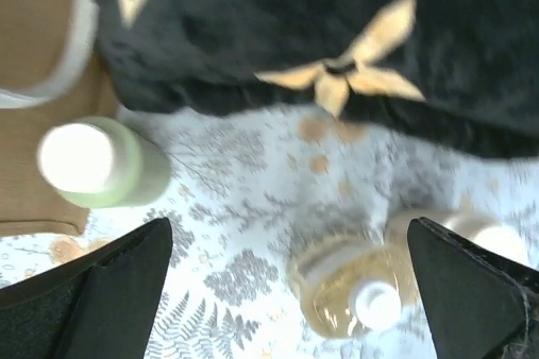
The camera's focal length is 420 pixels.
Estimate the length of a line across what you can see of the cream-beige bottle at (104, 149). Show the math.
Real size ≈ 6.5 cm
Edge pixels: (104, 118), (104, 207)
Size in pixels = 207 - 118 = 89 px
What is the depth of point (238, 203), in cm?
43.6
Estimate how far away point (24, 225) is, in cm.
34.8
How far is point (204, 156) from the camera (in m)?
0.44
